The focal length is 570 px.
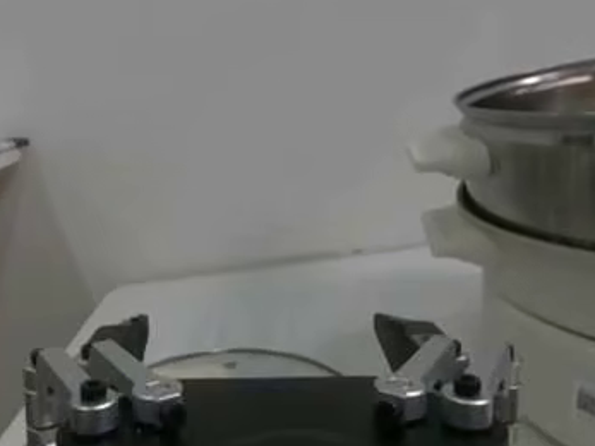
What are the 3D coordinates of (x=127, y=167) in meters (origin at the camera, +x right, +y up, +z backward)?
(-0.225, 0.073, -0.722)

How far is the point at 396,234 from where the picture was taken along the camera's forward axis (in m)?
0.754

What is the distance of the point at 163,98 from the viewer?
696mm

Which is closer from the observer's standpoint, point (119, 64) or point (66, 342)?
point (119, 64)

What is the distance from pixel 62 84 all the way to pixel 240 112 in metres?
0.234

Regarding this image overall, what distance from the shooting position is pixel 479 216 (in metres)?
0.386

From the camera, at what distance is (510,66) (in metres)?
0.690

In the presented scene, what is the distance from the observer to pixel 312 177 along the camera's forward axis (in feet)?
2.393

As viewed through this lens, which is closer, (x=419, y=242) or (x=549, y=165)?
(x=549, y=165)

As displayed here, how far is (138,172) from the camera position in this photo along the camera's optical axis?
2.377 feet

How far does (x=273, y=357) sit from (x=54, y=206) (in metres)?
0.400

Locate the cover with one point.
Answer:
(228, 366)

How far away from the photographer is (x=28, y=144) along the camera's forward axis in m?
0.709

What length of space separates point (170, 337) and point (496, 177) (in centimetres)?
38.2

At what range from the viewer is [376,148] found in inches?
28.30

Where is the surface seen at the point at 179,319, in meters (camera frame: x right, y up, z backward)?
(-0.136, -0.110, -0.638)

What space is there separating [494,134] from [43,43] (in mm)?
575
